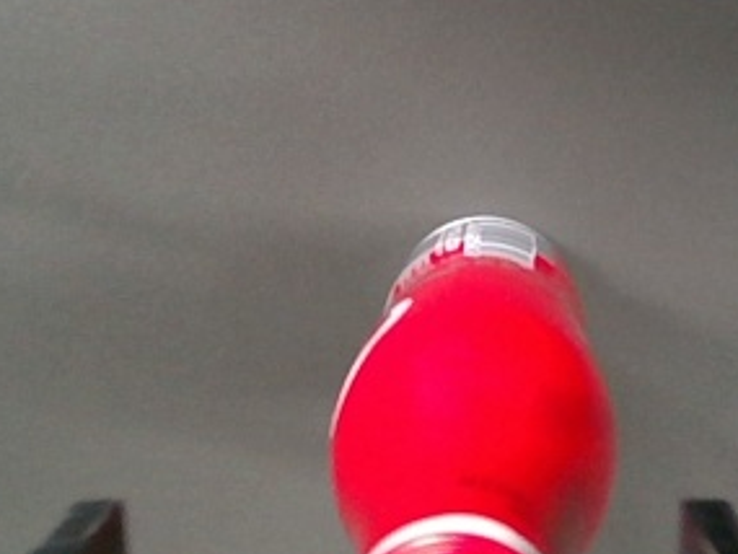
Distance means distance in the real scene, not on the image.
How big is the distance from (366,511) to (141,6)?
0.182 m

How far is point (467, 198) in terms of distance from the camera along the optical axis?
282 millimetres

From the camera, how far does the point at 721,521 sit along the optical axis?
129mm

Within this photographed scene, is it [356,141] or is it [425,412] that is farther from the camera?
[356,141]

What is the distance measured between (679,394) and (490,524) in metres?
0.175

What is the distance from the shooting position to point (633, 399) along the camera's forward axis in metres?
0.289

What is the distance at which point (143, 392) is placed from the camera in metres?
0.303

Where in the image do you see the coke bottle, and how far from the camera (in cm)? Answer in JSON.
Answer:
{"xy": [475, 519], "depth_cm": 12.9}

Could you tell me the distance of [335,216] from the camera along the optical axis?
0.287 metres

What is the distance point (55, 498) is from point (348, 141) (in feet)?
0.454

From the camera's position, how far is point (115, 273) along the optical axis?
29.6 cm

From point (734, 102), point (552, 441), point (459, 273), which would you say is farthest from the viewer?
point (734, 102)

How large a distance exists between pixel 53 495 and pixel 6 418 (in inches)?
1.06

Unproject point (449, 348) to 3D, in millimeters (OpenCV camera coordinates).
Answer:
(14, 12, 171)

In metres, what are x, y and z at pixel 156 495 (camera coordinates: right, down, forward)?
(-0.062, 0.064, 0.309)

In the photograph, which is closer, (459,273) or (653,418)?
(459,273)

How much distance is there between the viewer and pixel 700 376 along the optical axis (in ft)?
0.939

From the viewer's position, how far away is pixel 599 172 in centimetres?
27.7
